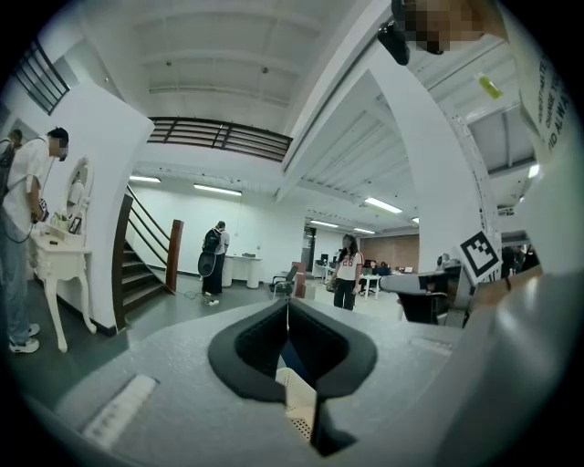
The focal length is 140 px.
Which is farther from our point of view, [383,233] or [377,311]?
[383,233]

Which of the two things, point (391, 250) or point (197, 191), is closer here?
point (197, 191)

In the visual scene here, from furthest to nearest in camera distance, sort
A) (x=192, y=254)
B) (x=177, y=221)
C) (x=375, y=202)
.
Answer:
(x=192, y=254), (x=375, y=202), (x=177, y=221)

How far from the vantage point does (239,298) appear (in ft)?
7.778

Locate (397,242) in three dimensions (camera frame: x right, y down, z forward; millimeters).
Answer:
(4383, 412, 4754)

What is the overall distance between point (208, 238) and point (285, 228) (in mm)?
2202

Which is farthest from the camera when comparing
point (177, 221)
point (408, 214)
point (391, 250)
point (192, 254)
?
point (391, 250)

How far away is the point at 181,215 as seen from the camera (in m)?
3.097

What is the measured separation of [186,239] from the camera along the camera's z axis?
3.106 m

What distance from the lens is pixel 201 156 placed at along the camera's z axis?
7.450ft

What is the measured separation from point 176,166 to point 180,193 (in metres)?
1.154

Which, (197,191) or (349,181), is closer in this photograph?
(349,181)

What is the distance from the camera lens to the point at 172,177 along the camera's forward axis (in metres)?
2.975

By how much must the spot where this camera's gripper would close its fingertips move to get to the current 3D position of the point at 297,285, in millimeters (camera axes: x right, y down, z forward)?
(221, 1403, 3513)

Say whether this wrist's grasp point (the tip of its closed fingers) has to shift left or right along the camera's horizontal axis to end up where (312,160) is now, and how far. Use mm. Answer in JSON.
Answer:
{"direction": "right", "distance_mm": 335}

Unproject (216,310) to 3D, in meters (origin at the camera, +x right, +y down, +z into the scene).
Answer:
(-1.086, 1.174, 1.750)

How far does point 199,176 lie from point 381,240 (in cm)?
691.9

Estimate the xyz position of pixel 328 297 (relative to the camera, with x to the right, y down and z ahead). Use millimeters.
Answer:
(1143, 1961, 3783)

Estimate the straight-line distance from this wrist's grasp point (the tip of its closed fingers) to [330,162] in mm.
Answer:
2572

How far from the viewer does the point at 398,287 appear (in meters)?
0.163

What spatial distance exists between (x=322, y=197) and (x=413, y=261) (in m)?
4.346

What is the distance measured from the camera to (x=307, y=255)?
5.374 meters

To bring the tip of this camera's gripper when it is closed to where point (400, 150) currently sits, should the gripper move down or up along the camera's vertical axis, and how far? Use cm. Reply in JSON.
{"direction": "up", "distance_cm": 129.5}

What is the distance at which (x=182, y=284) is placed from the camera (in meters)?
2.340

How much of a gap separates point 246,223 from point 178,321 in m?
2.775

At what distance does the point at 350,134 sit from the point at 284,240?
3.042 meters

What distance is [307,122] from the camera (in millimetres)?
1499
